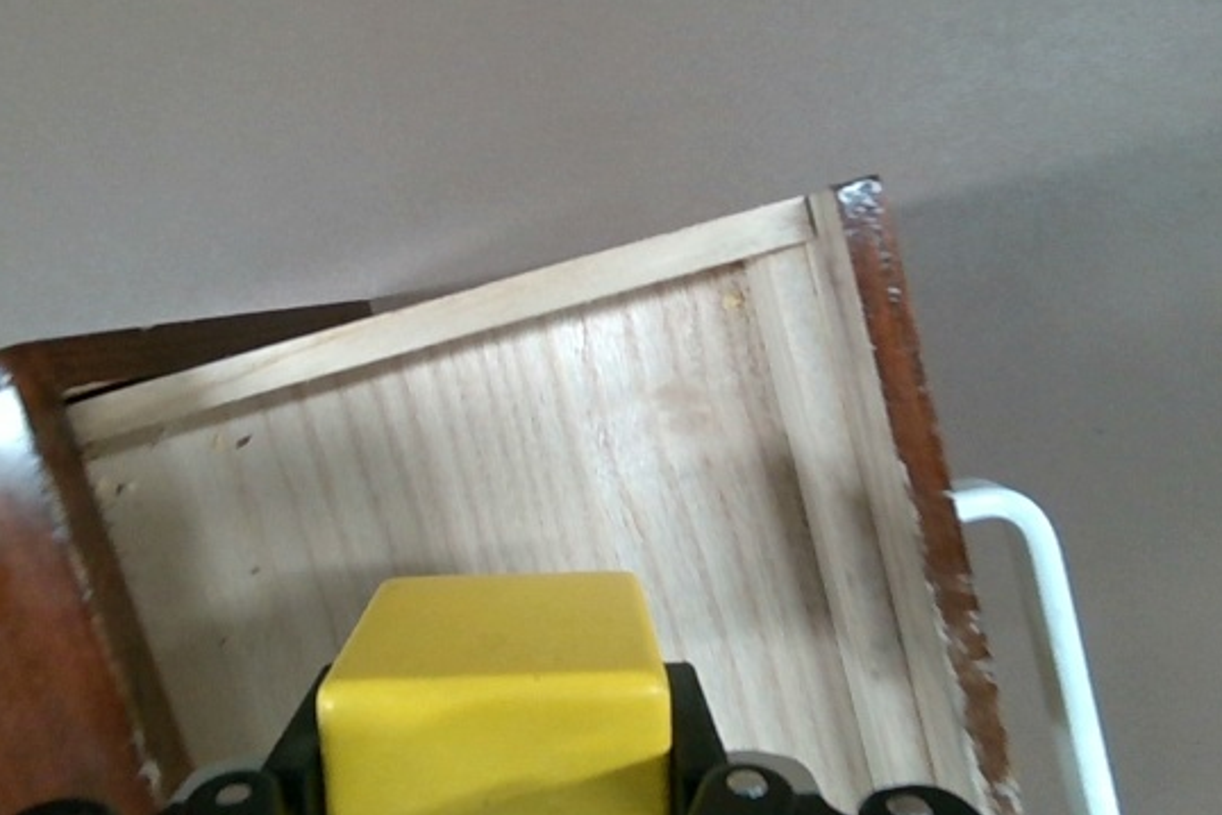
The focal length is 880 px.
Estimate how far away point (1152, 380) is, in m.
0.335
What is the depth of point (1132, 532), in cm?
34.4
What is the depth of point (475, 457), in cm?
24.6
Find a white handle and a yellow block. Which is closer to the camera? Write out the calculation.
White handle: pixel (982, 500), depth ≈ 20.9 cm
Yellow block: pixel (498, 709), depth ≈ 12.3 cm
Compare the depths: 12.3 < 20.9
Closer: yellow block
